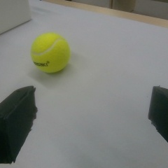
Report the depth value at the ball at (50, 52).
0.230 m

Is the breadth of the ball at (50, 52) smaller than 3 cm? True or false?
false

